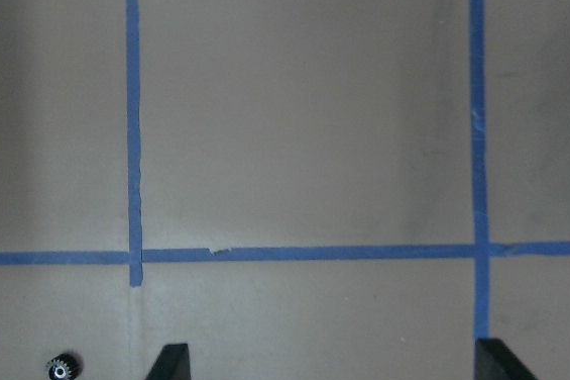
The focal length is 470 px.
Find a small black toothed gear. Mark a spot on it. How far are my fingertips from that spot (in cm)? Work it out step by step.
Where the fingertips would meet: at (329, 352), depth ≈ 16.0 cm
Small black toothed gear: at (63, 369), depth ≈ 34.5 cm
Ahead = object depth − fingertip depth = 34.5 − 16.0 = 18.5 cm
Right of the fingertips ≈ -18.3 cm
Down from the fingertips ≈ 8.0 cm
Total distance = √(ahead² + right² + down²) = √(18.5² + (-18.3)² + 8.0²) = 27.2 cm
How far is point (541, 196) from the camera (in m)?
0.32
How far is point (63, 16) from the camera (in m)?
0.35
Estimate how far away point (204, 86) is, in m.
0.34
